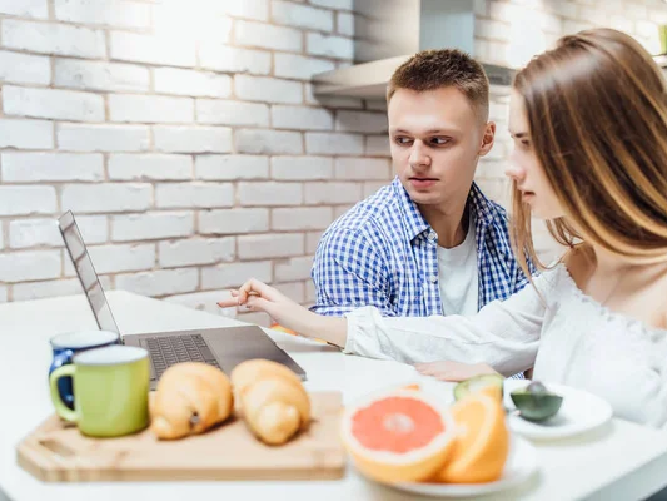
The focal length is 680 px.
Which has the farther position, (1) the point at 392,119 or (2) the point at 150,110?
(2) the point at 150,110

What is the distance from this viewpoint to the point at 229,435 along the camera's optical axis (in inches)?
31.0

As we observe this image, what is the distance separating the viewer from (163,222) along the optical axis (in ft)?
7.41

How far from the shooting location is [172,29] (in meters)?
2.22

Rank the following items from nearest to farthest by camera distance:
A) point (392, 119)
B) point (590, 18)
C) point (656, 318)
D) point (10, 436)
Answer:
1. point (10, 436)
2. point (656, 318)
3. point (392, 119)
4. point (590, 18)

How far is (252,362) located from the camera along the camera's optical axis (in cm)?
87

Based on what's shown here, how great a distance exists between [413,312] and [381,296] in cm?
9

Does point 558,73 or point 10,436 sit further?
point 558,73

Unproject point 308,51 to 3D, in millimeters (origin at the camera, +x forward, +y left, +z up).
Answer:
(2575, 95, 749)

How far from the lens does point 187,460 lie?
28.2 inches

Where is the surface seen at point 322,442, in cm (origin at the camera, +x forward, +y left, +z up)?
(77, 1, -22)

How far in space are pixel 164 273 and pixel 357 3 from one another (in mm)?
1299

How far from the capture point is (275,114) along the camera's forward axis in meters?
2.51

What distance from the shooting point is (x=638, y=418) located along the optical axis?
98 centimetres

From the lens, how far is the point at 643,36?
3646 mm

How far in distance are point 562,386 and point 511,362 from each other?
379mm

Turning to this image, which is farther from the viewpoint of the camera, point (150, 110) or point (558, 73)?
point (150, 110)

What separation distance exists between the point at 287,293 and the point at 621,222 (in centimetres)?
166

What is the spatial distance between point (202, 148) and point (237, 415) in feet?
5.29

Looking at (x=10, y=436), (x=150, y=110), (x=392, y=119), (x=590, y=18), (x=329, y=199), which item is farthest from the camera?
(x=590, y=18)

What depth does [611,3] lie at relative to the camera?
353 centimetres

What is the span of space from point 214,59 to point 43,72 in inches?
23.0

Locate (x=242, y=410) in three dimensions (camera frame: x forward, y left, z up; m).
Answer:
(0.79, 0.11, -0.19)
